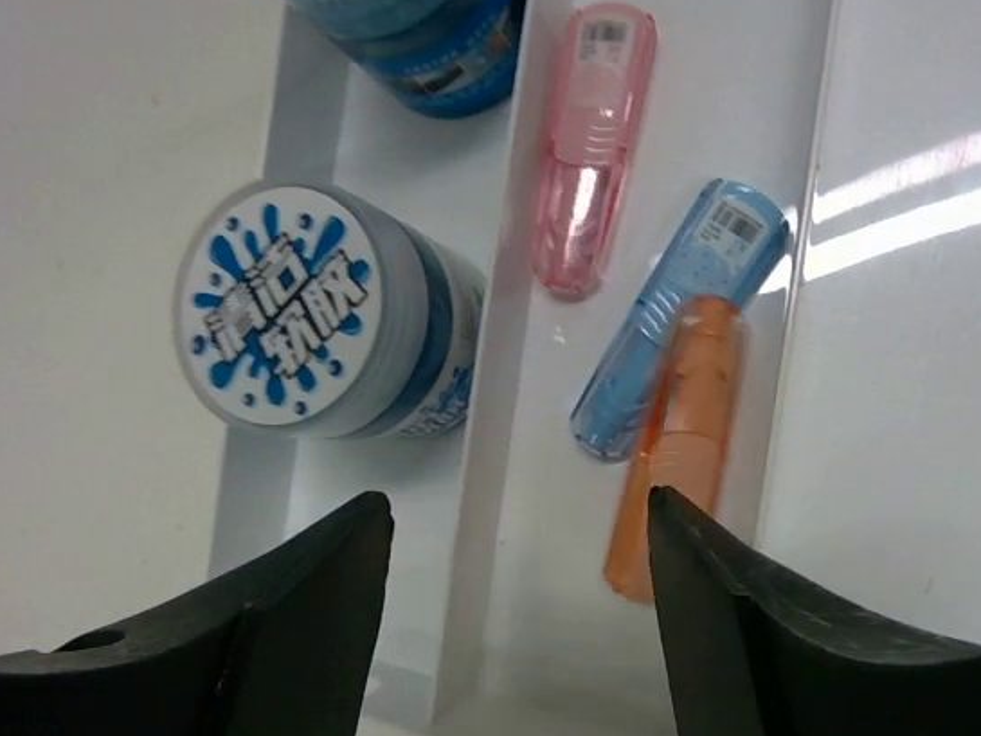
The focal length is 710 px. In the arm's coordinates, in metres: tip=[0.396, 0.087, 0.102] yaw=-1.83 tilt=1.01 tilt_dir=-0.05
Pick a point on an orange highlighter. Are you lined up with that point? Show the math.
Orange highlighter: at (675, 448)
Going straight down, the gripper lands at: (601, 498)
Offset right in the picture ≈ 0.025 m
Offset up in the picture ≈ 0.014 m
Picture right, in the arm's axes = (cos(yaw), sin(yaw)) = (cos(-1.83), sin(-1.83)) = (-0.256, -0.967)
Picture up, in the arm's axes = (-sin(yaw), cos(yaw)) = (0.967, -0.256)
Move = offset right × picture right + offset up × picture up = 0.025 × (-0.256, -0.967) + 0.014 × (0.967, -0.256) = (0.007, -0.028) m
Target = tip + move = (0.396, 0.087) + (0.007, -0.028) = (0.403, 0.059) m
Length of the move = √(0.007² + (-0.028)²) = 0.029 m
Lined up (within 0.02 m)? 0.029 ≥ 0.02, so no
